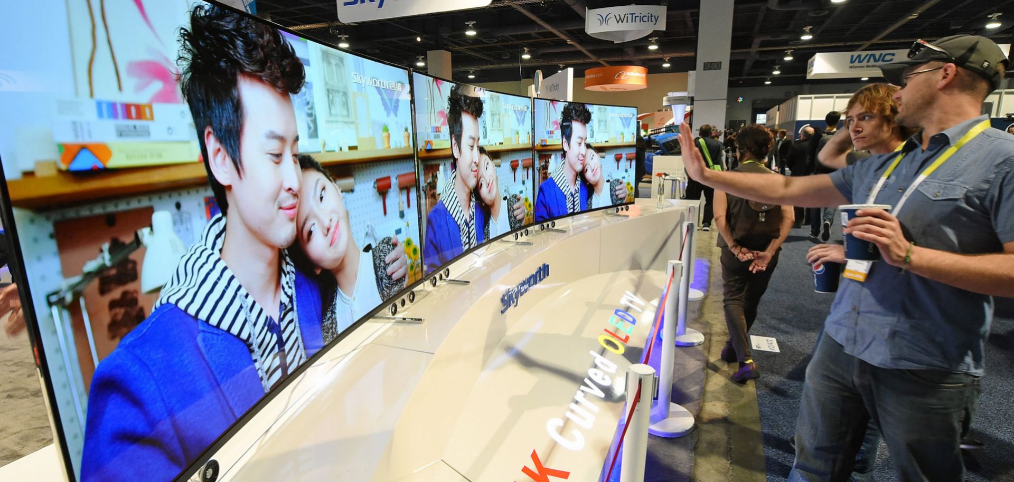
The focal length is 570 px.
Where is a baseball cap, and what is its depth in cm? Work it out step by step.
Position in the image: (953, 54)
Endpoints: (880, 67), (1005, 55)
Apparent span = √((1005 − 880)² + (67 − 55)²) = 126 px
Physical span ≈ 30.0 cm
Depth = focal length × physical span / apparent span = 570 × 30.0 / 126 = 135.7 cm
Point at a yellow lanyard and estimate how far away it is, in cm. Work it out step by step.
Position in the image: (927, 170)
Endpoints: (868, 203), (988, 123)
Apparent span = √((988 − 868)² + (203 − 123)²) = 144 px
Physical span ≈ 34.9 cm
Depth = focal length × physical span / apparent span = 570 × 34.9 / 144 = 138.1 cm
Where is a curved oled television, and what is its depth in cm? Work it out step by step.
Position in the image: (471, 165)
Endpoints: (469, 250), (471, 86)
Apparent span = √((471 − 469)² + (250 − 86)²) = 164 px
Physical span ≈ 67.7 cm
Depth = focal length × physical span / apparent span = 570 × 67.7 / 164 = 235.3 cm
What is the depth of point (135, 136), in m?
0.897
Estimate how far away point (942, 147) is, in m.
1.397
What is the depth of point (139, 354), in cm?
90.8
